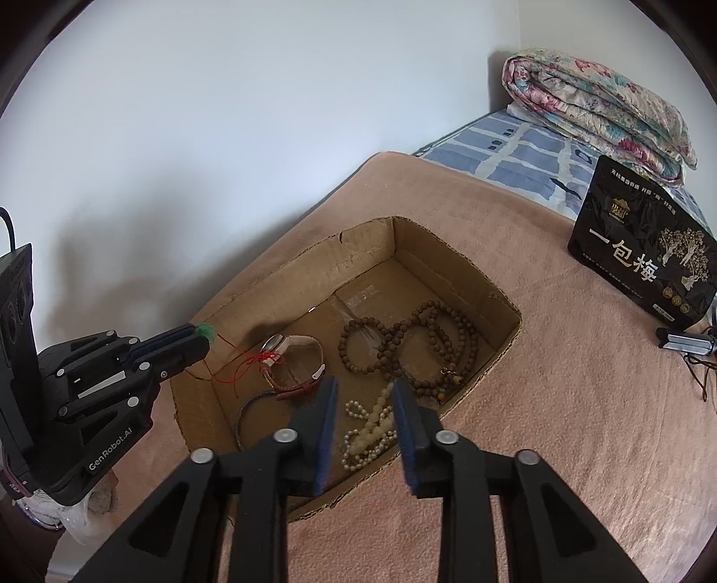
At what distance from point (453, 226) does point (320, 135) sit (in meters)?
0.231

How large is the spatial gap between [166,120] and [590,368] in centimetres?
50.1

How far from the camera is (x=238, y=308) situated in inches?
9.16

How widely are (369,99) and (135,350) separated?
0.466 meters

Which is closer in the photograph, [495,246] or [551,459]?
[551,459]

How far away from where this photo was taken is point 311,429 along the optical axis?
8.3cm

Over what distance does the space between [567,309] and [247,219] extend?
1.334 feet

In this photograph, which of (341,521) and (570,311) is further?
(570,311)

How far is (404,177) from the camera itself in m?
0.405

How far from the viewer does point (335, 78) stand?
0.290 metres

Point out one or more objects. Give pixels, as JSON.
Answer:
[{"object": "thin red cord", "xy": [261, 357]}]

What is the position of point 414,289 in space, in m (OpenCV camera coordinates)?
(0.055, -0.022, 0.277)

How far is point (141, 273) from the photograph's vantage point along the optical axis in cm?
24.0

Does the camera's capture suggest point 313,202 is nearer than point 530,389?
No

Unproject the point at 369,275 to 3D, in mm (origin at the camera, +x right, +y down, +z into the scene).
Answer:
(9, -38, 293)

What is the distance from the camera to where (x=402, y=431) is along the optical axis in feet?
0.284

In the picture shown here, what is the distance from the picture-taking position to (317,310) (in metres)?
0.282

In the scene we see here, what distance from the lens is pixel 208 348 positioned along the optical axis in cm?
16.3
